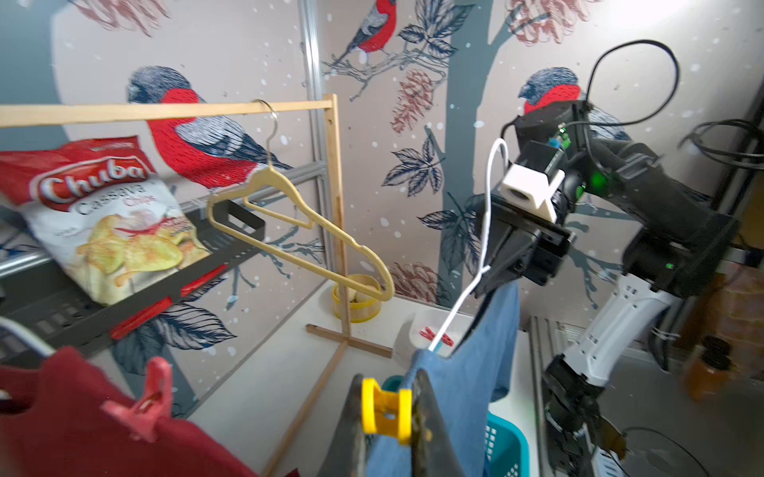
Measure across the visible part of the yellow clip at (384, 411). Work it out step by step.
Actual span: about 1.4 cm
Opposite edges: (362, 411), (411, 412)
Span in pixels = sqrt((411 - 362)^2 + (412 - 411)^2) = 49 px
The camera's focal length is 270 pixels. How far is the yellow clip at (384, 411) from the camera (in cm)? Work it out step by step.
Depth = focal length * actual span / span in pixels = 270 * 1.4 / 49 = 7.7 cm
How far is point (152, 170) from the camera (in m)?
0.47
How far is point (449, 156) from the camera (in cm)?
77.6
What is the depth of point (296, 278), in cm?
95.6
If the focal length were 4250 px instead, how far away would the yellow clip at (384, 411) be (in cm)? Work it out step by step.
Depth = focal length * actual span / span in pixels = 4250 * 1.4 / 49 = 121.4 cm
